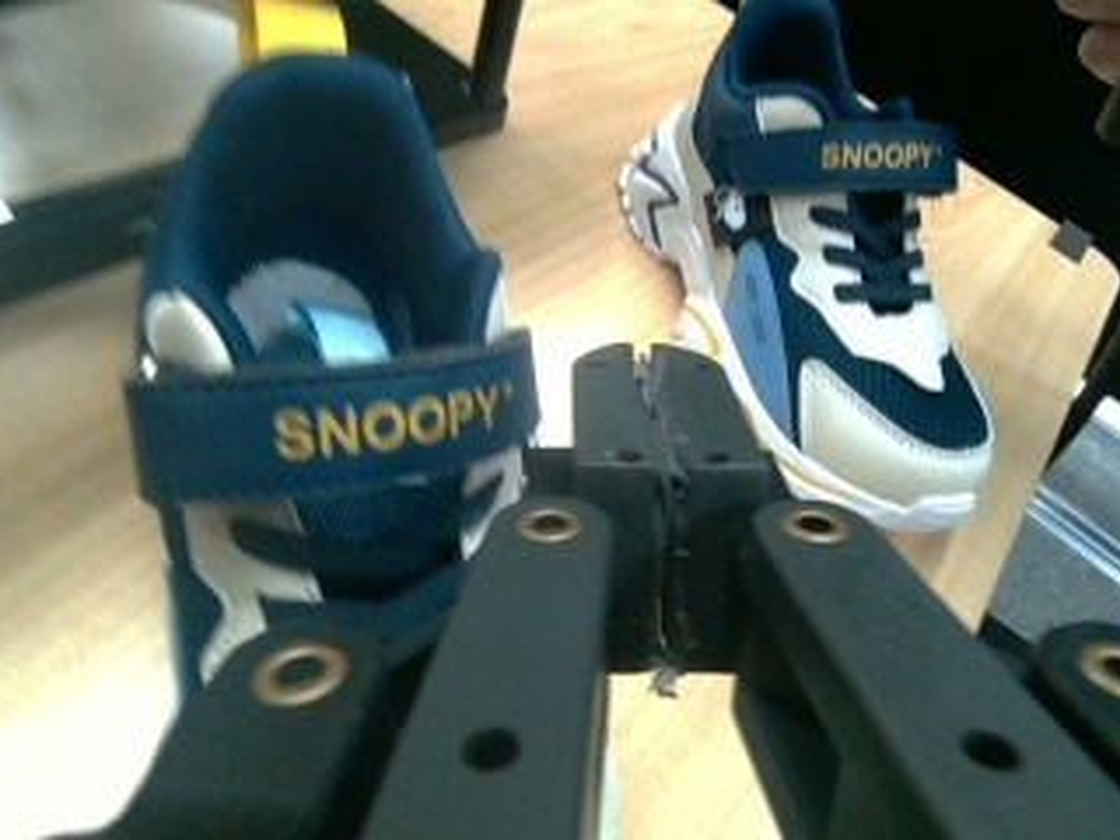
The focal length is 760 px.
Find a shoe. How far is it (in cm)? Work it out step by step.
Location: (778, 173)
Endpoints: (703, 86), (986, 469)
Size in pixels = sqrt((986 - 703)**2 + (469 - 86)**2) = 476 px
True size ~ 17.2 cm
Depth = focal length * true size / size in pixels = 760 * 17.2 / 476 = 27.5 cm
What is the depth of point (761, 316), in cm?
25.8
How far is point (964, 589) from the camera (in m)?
0.266
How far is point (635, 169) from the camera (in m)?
0.342
